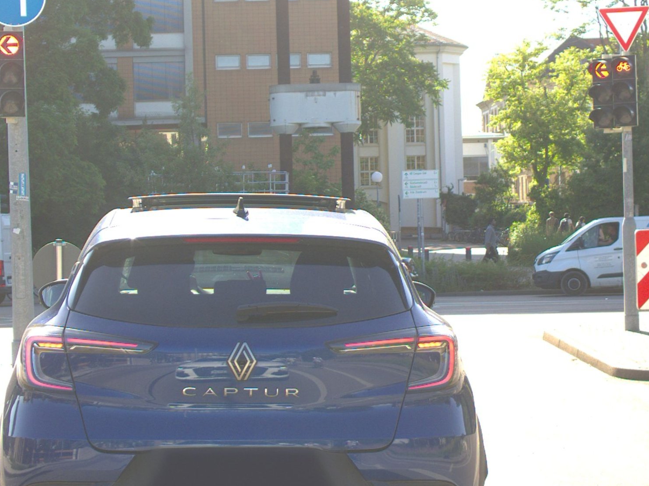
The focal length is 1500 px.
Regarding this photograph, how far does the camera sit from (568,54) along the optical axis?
80.2m

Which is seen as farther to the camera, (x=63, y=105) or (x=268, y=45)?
(x=268, y=45)

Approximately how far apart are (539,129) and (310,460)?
7296 cm

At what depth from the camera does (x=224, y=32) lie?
79656 millimetres

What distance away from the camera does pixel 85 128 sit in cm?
5320

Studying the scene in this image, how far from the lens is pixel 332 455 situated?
5002 mm

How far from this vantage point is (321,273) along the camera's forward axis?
530 centimetres

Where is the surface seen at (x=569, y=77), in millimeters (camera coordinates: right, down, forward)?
(12982, -8709, 79714)

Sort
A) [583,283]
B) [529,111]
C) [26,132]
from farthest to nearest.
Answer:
[529,111] > [26,132] > [583,283]

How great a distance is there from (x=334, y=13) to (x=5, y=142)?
31.7m

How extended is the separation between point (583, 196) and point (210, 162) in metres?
36.2

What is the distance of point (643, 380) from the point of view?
13773mm

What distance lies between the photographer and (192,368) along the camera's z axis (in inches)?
189

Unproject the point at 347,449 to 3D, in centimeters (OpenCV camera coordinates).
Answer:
(8, 68, 499)

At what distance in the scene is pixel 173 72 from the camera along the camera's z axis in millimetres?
79686

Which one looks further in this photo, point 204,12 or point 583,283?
point 204,12

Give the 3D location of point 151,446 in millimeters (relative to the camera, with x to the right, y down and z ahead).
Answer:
(-574, 672, 4966)

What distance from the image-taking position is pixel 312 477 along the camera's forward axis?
16.7 ft

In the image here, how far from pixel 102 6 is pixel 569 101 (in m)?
26.8

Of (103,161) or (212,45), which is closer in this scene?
(103,161)

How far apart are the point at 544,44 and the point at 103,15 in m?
28.6

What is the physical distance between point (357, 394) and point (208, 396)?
50 cm

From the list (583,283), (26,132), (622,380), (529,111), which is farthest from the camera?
(529,111)
